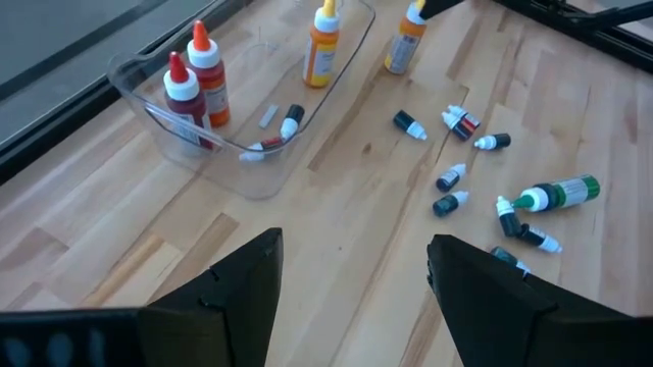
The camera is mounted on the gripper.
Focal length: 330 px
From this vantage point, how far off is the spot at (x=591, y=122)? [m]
Measured from the camera, the spot at (x=591, y=122) is 0.511 m away.

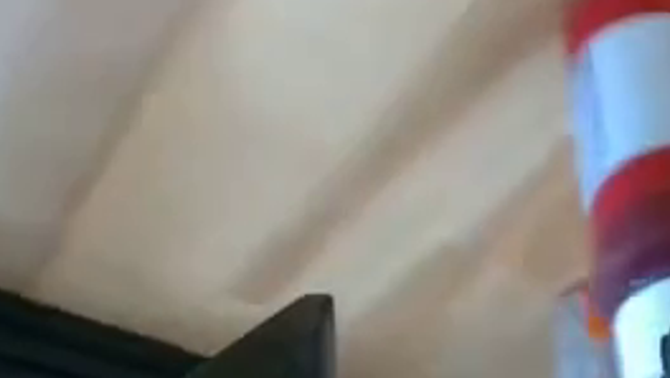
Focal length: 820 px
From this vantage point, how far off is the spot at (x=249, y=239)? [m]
Measured from the camera, the spot at (x=249, y=239) is 0.280 m away.

